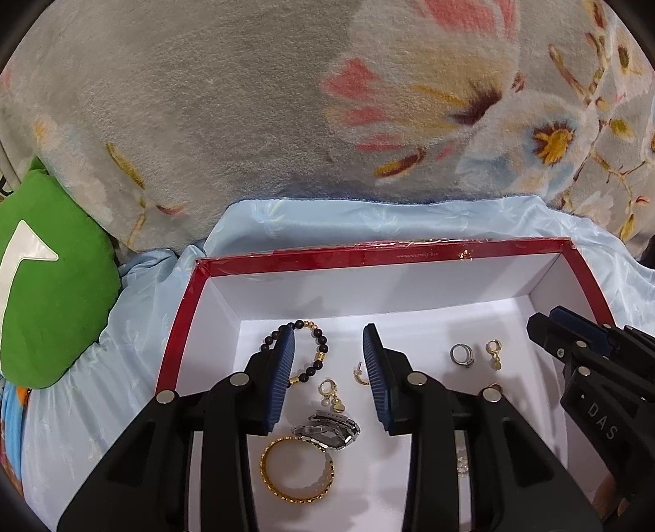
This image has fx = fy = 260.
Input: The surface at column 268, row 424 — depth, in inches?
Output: 2.6 inches
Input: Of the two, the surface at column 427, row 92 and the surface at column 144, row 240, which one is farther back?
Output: The surface at column 144, row 240
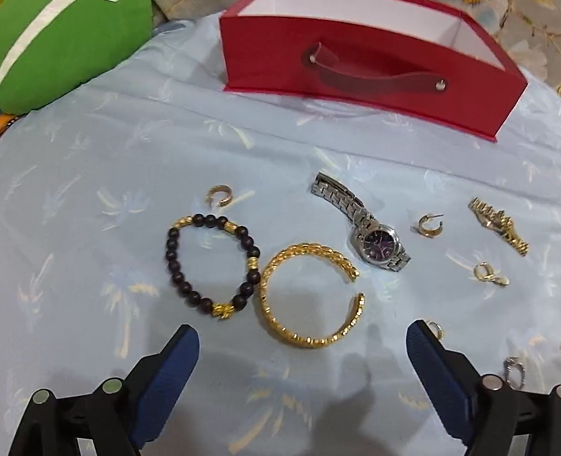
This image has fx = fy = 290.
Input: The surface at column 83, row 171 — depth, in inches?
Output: 8.6 inches
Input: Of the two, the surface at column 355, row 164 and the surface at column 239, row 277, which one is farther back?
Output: The surface at column 355, row 164
